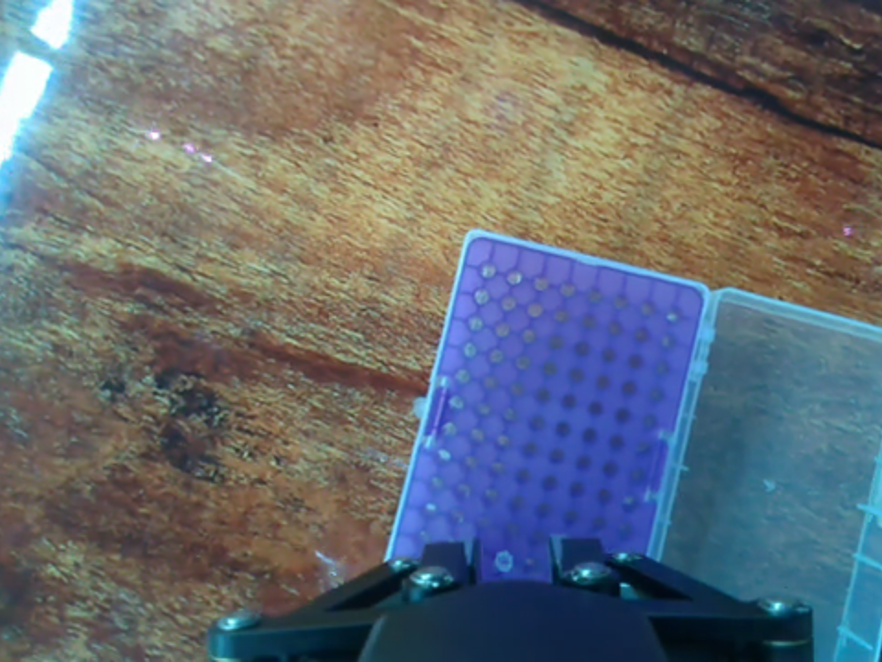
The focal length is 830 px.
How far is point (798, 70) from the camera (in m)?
0.320
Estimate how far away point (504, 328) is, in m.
0.270
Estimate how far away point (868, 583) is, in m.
0.307
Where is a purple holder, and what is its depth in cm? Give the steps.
Position in the image: (563, 366)
Opposite edges: (431, 392), (667, 450)
Size in the image = √((667 - 431)² + (450 - 392)²) = 243 px
Physical size ≈ 7.8 cm
Depth = focal length · physical size / size in the image = 830 · 7.8 / 243 = 26.6 cm
